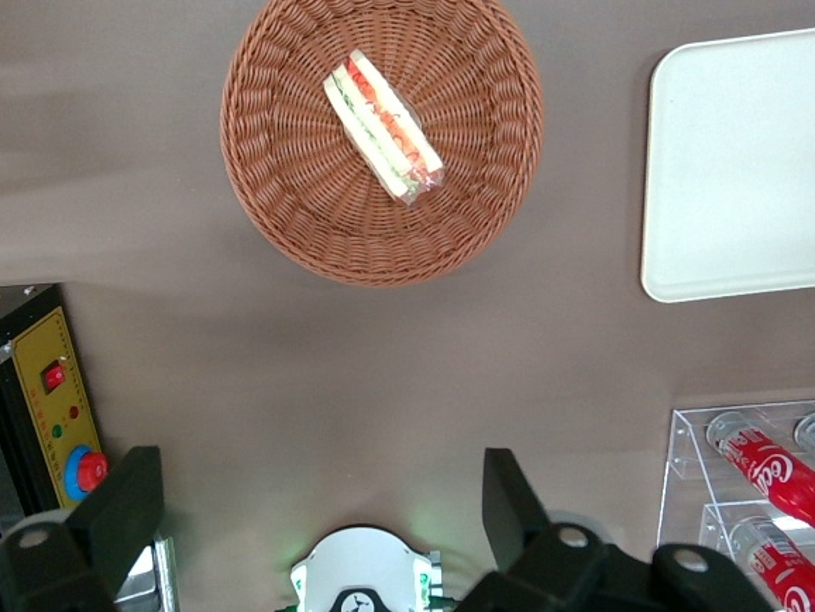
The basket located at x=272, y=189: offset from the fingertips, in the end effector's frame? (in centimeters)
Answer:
Left by 7.9 centimeters, up by 7.8 centimeters, forward by 39.7 centimeters.
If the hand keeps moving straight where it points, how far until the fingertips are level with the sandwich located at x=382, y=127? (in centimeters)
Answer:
32.0 centimeters.
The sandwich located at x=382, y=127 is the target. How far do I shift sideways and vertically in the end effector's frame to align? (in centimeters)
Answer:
Right by 2.7 centimeters, up by 13.0 centimeters.
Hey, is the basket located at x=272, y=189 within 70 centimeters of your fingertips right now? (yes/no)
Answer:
Yes.
